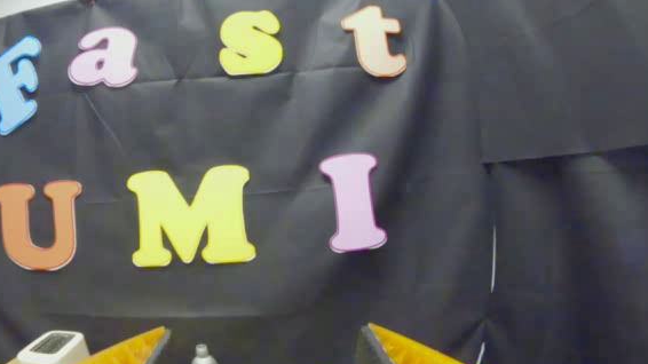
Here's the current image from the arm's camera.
What distance separates the point at [291, 311] from the point at [224, 126]? Report lengths in mm. Answer in JSON.
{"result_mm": 663}
Tell me the distance from the viewpoint to the point at [14, 133]. Report lengths in mm. Answer in JSON.
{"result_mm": 871}
From where this photo was taken, how far away is the point at [224, 126]? Report lengths in mm. Answer in JSON.
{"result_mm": 1048}
